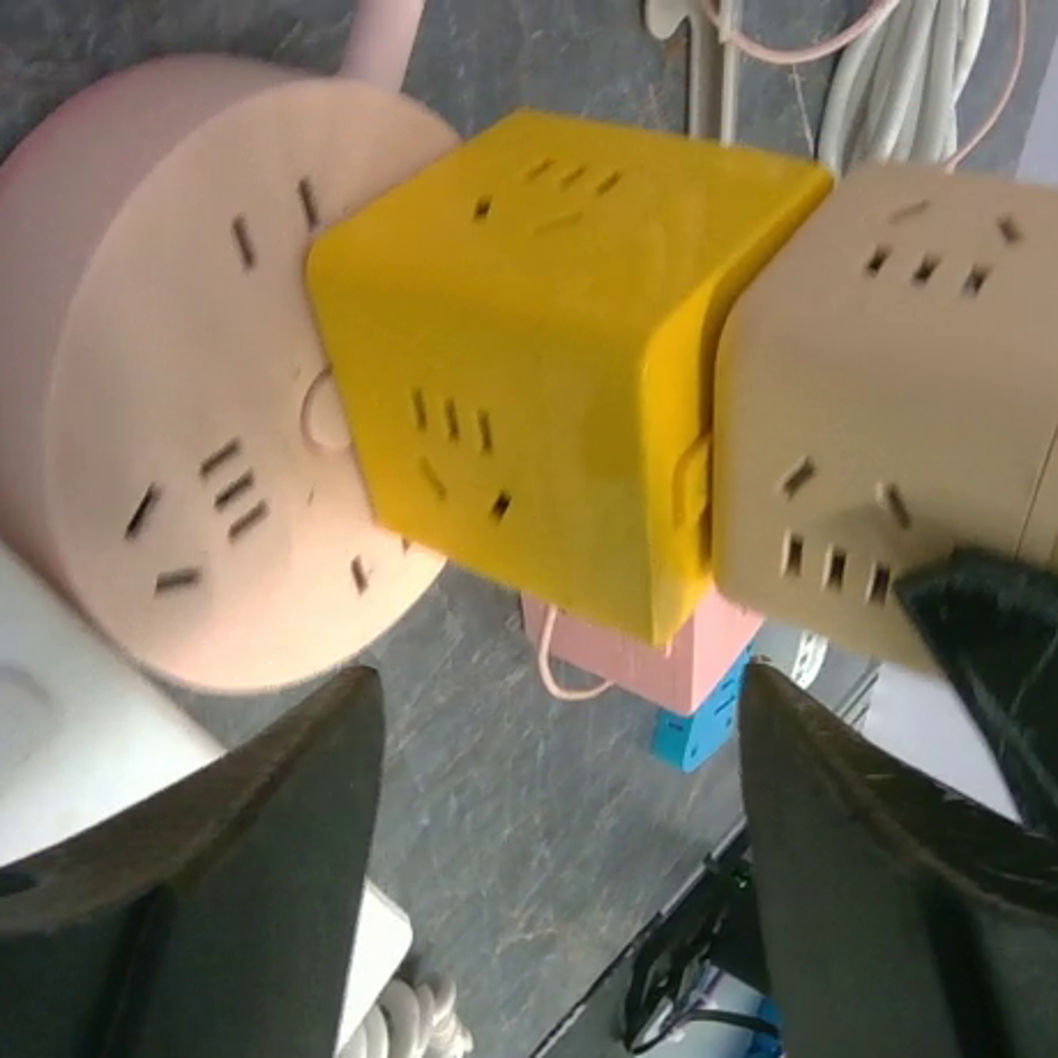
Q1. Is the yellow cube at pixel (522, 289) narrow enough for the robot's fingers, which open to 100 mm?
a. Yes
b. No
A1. a

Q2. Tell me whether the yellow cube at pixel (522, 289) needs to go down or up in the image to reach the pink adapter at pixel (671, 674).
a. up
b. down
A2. b

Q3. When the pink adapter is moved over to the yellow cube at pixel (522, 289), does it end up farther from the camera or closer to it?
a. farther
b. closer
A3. b

